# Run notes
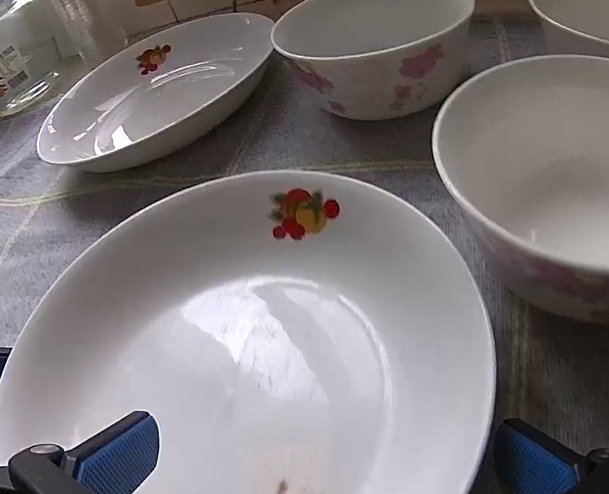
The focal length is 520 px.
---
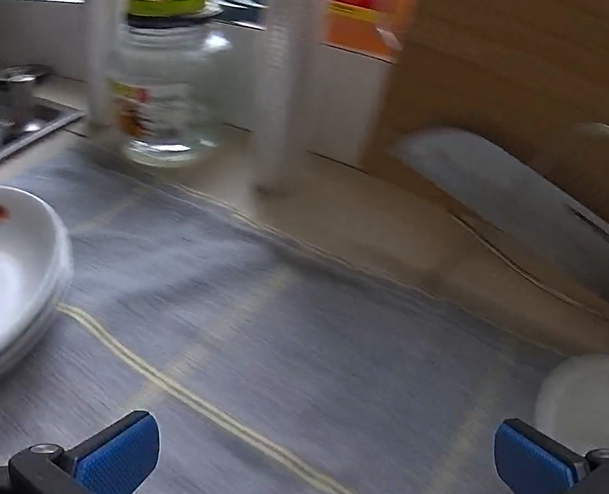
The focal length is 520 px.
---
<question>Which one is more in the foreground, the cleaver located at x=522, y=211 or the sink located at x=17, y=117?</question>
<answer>the cleaver</answer>
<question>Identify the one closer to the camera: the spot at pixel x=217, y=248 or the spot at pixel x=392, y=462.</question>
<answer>the spot at pixel x=392, y=462</answer>
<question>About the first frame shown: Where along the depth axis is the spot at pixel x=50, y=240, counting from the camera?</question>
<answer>around 29.5 cm</answer>
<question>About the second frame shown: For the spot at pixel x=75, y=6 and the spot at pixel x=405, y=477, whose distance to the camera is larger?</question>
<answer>the spot at pixel x=75, y=6</answer>
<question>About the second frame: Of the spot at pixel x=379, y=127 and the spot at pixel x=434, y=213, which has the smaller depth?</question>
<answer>the spot at pixel x=379, y=127</answer>
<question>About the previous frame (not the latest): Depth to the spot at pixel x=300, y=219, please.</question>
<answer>around 20.9 cm</answer>
